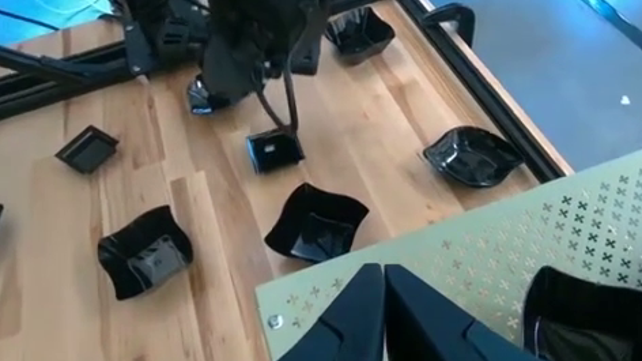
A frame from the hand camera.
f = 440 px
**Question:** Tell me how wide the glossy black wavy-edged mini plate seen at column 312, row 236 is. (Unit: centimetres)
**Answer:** About 8.1 centimetres across.

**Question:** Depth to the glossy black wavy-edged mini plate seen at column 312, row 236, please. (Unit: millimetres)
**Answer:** The camera is 456 millimetres from the glossy black wavy-edged mini plate seen at column 312, row 236.

